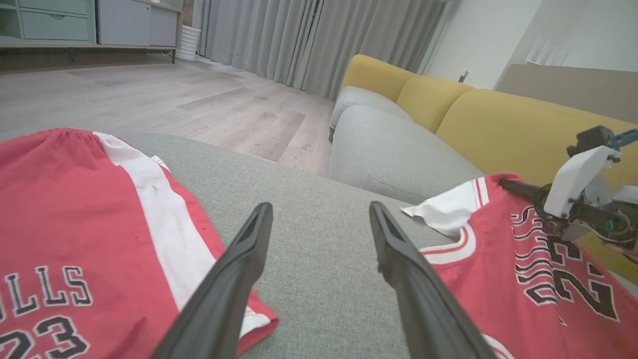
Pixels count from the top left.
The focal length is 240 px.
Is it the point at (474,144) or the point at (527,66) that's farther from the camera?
the point at (527,66)
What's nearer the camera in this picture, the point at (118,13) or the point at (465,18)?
the point at (118,13)
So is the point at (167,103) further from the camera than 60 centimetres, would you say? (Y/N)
Y
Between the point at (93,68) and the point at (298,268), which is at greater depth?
The point at (93,68) is further.
